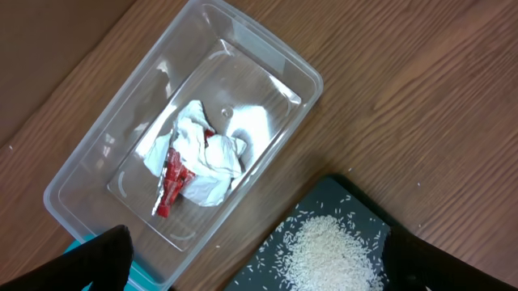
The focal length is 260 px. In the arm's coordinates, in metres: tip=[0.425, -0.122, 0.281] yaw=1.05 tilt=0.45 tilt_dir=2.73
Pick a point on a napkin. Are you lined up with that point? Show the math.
Napkin: at (203, 153)
Going straight down, the gripper lands at: (267, 172)
Error right in the image ~ -0.086 m
Error up in the image ~ 0.028 m
Image right, in the arm's axes = (cos(yaw), sin(yaw)) = (cos(1.05), sin(1.05)) = (0.498, 0.867)
Image up, in the arm's axes = (-sin(yaw), cos(yaw)) = (-0.867, 0.498)
Move = error right * image right + error up * image up = -0.086 * (0.498, 0.867) + 0.028 * (-0.867, 0.498) = (-0.067, -0.061) m
New position = tip + move = (0.425, -0.122) + (-0.067, -0.061) = (0.358, -0.183) m
Distance to move = sqrt((-0.067)**2 + (-0.061)**2) = 0.091 m
Lined up (within 0.02 m)? 0.091 >= 0.02, so no
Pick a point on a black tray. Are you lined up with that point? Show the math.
Black tray: at (344, 198)
Going straight down, the gripper lands at: (267, 172)
Error right in the image ~ 0.109 m
Error up in the image ~ -0.035 m
Image right, in the arm's axes = (cos(yaw), sin(yaw)) = (cos(1.05), sin(1.05)) = (0.498, 0.867)
Image up, in the arm's axes = (-sin(yaw), cos(yaw)) = (-0.867, 0.498)
Move = error right * image right + error up * image up = 0.109 * (0.498, 0.867) + (-0.035) * (-0.867, 0.498) = (0.085, 0.077) m
New position = tip + move = (0.425, -0.122) + (0.085, 0.077) = (0.510, -0.045) m
Distance to move = sqrt(0.085**2 + 0.077**2) = 0.115 m
Lined up (within 0.02 m)? 0.115 >= 0.02, so no
